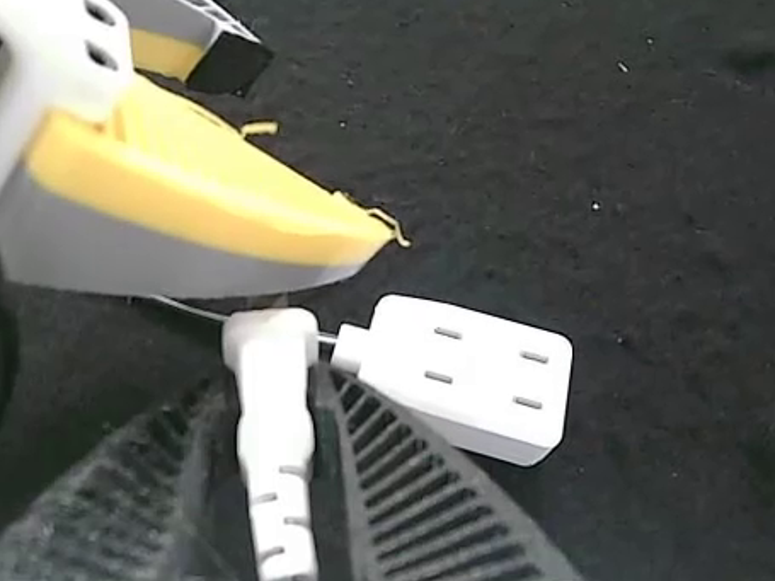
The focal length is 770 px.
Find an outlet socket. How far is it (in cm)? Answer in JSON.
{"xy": [464, 373], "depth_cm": 18.1}
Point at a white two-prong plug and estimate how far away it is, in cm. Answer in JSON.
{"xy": [269, 360], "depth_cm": 11.6}
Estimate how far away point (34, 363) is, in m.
0.191
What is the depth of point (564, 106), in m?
0.250
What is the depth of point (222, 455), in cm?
10.9
